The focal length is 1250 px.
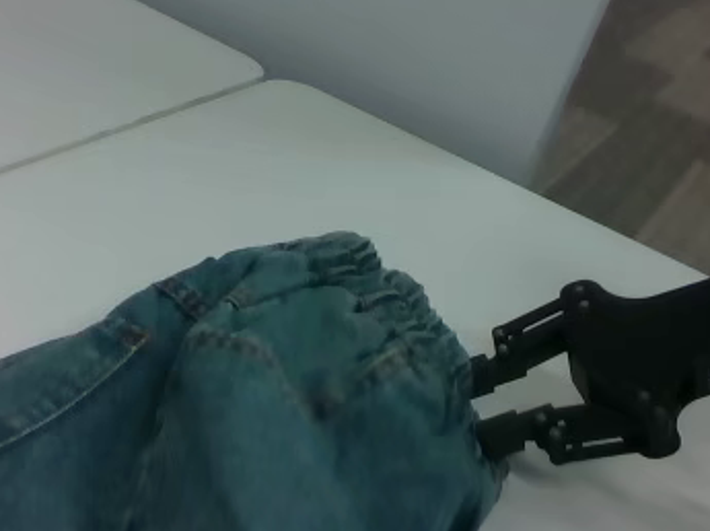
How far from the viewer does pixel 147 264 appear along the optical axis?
2.011 ft

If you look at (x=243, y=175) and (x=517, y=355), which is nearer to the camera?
(x=517, y=355)

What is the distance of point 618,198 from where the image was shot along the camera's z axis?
2.684 metres

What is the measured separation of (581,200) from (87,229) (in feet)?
6.850

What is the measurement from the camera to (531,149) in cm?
91.0

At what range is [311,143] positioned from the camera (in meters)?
0.817

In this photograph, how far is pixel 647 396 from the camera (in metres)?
0.509

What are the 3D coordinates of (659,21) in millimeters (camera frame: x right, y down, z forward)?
(984, -793, 4136)

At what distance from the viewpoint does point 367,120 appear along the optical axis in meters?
0.889

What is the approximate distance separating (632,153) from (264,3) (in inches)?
84.15

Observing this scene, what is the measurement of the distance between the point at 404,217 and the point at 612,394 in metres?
0.268

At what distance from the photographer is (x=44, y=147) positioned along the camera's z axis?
687 millimetres

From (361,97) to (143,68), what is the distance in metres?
0.184

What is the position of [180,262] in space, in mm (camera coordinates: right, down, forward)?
(-88, -2, 624)

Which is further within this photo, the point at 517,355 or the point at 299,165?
the point at 299,165

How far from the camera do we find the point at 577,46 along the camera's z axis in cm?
87.4

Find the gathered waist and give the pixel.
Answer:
(359, 291)

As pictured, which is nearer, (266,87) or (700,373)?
(700,373)
